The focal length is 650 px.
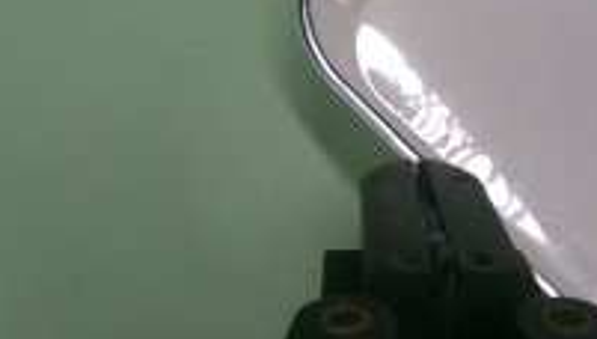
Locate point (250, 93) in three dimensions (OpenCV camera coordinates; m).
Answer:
(-0.010, -0.017, 0.143)

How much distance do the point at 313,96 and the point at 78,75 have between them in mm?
55

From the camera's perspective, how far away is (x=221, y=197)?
0.135 metres

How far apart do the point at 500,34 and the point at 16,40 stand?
113mm

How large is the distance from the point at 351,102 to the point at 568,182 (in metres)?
0.045

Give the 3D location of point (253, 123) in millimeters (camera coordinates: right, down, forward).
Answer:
(-9, -10, 140)

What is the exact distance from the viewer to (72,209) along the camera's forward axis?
14.0 cm

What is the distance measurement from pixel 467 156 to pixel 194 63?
0.219 ft

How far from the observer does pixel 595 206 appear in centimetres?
11.8

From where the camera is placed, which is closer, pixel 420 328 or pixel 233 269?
pixel 420 328

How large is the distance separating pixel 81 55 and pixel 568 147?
111 mm

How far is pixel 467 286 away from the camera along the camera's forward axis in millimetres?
72

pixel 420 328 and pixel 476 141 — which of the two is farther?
pixel 476 141

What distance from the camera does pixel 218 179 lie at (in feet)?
0.448

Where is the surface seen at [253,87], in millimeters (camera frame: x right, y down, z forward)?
(-9, -18, 144)

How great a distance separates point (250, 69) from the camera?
146 millimetres

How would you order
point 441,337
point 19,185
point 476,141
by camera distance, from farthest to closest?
point 19,185
point 476,141
point 441,337

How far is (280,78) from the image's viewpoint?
5.64 inches

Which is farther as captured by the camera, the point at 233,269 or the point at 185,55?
the point at 185,55

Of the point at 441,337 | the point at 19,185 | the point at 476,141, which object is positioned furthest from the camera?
the point at 19,185

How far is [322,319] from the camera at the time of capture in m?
0.070

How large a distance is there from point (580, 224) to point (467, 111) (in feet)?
0.105

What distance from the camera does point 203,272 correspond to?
129mm
